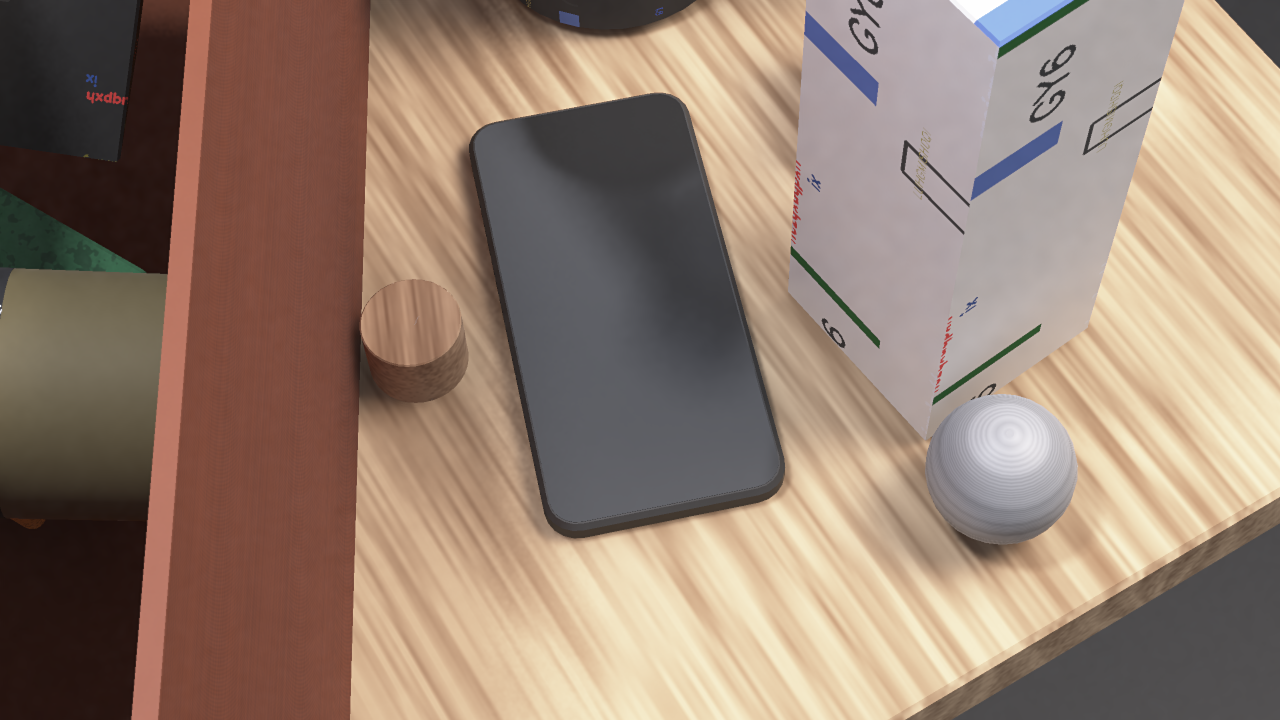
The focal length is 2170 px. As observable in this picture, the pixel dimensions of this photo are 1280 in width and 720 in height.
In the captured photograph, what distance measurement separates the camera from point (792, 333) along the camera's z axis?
0.67 metres

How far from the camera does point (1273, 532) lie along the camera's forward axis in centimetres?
142.8

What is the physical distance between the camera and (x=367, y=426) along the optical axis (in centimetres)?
65.5

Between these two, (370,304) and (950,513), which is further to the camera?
(370,304)

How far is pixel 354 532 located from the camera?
2.086 ft

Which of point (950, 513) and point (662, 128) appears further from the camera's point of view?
point (662, 128)

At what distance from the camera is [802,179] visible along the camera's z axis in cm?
61.7

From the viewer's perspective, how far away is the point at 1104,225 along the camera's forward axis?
23.99 inches

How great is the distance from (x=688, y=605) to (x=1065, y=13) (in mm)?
214

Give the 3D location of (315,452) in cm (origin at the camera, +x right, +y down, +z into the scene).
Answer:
(-8.5, 2.4, 56.9)

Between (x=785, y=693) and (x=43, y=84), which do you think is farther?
(x=785, y=693)

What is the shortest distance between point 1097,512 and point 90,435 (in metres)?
0.29

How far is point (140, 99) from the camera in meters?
0.72

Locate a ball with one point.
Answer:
(1001, 469)

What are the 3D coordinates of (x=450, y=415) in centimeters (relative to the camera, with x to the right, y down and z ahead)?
(-5.7, 1.7, 65.7)

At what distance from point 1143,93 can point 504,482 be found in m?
0.22

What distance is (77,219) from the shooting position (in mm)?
692

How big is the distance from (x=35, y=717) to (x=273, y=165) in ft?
0.61
